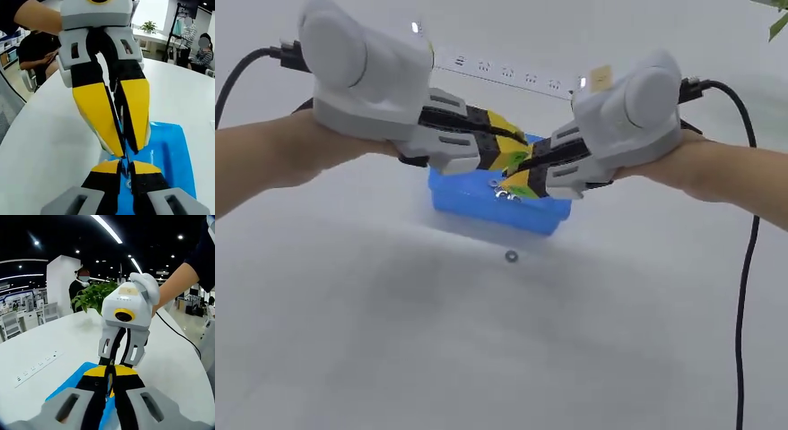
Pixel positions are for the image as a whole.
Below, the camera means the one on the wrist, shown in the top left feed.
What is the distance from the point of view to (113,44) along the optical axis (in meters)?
0.095

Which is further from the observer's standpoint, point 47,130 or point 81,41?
point 47,130

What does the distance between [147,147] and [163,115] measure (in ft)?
0.361

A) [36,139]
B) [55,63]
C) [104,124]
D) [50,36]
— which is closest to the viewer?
[104,124]

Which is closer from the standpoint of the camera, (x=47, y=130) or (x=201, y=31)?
(x=47, y=130)

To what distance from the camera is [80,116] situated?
261mm

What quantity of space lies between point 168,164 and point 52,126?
0.250 meters

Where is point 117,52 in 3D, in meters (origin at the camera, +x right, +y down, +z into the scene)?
(0.007, -0.047, 0.090)

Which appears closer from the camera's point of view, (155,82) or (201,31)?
(155,82)

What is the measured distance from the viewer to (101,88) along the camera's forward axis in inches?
2.75

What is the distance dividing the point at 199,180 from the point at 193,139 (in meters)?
0.102

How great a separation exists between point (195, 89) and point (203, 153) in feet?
1.028

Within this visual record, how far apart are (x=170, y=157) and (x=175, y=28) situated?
1847 mm

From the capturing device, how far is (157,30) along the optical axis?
3.065 meters

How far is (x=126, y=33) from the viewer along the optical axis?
0.103 m

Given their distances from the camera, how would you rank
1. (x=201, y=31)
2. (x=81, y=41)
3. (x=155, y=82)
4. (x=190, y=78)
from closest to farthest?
(x=81, y=41), (x=155, y=82), (x=190, y=78), (x=201, y=31)

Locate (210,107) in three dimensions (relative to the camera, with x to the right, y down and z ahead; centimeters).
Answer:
(37.4, -0.4, 29.4)

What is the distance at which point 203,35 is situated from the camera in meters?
1.128

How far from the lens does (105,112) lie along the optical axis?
6.4 cm

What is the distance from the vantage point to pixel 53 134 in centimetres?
22.1

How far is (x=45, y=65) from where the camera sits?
78.9 cm

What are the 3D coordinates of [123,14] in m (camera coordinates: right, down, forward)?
(0.012, -0.099, 0.091)

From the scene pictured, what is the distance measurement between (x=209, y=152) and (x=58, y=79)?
1.679 feet
